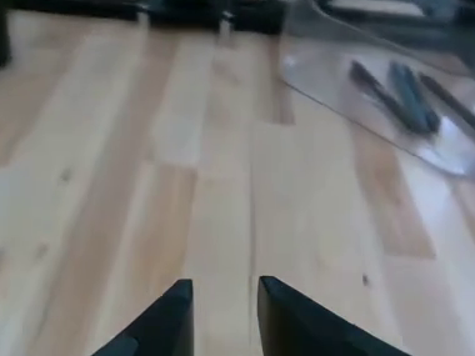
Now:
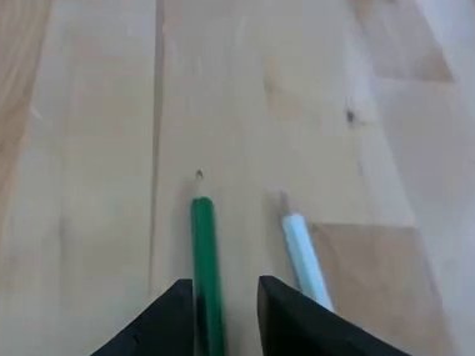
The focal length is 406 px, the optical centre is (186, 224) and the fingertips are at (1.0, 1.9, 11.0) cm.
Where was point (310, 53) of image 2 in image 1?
[342, 238]
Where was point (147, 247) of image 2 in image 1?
[247, 354]
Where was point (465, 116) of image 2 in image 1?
[442, 284]
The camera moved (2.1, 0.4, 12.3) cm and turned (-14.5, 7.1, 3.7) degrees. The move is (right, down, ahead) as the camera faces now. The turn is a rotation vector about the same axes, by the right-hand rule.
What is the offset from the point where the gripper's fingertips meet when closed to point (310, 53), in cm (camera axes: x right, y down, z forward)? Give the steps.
Match in image 1: (342, 238)
Lens distortion: small
Without the rotation = (342, 238) rotated by (14.5, -7.1, -3.7) degrees = (287, 127)
Disparity in y = 127 - 53 = 74 px
Pixels from centre = 127 - 224 = -97 px
Depth = (focal length · move down - pixels from centre · move ahead) / disparity = (406 · 0.4 - (-97) · 12.3) / 74 = (162.4 - (-1193.1)) / 74 = 1355.5 / 74 = 18.3 cm
Right of the camera = (x - centre x) · depth / focal length = (310 - 186) · 18.3 / 406 = 5.6 cm
Down from the camera = (y - centre y) · depth / focal length = (53 - 224) · 18.3 / 406 = -7.7 cm
Offset = (right, down, depth) - fingertips = (5.6, -7.7, 18.3) - (1.0, 1.9, 11.0) = (4.6, -9.6, 7.3) cm
Would closing now pinch that exact spot? no
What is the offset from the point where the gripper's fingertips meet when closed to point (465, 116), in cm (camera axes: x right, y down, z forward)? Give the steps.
Match in image 1: (442, 284)
Lens distortion: small
Without the rotation = (442, 284) rotated by (14.5, -7.1, -3.7) degrees = (376, 166)
Disparity in x = 376 - 465 = -89 px
Pixels from centre = 376 - 186 = 190 px
Depth = (focal length · move right - pixels from centre · move ahead) / disparity = (406 · 2.1 - 190 · 12.3) / (-89) = (852.6 - 2337) / (-89) = -1484.4 / (-89) = 16.7 cm
Right of the camera = (x - centre x) · depth / focal length = (465 - 186) · 16.7 / 406 = 11.5 cm
Down from the camera = (y - centre y) · depth / focal length = (116 - 224) · 16.7 / 406 = -4.4 cm
Offset = (right, down, depth) - fingertips = (11.5, -4.4, 16.7) - (1.0, 1.9, 11.0) = (10.5, -6.3, 5.7) cm
Would closing now pinch that exact spot? no
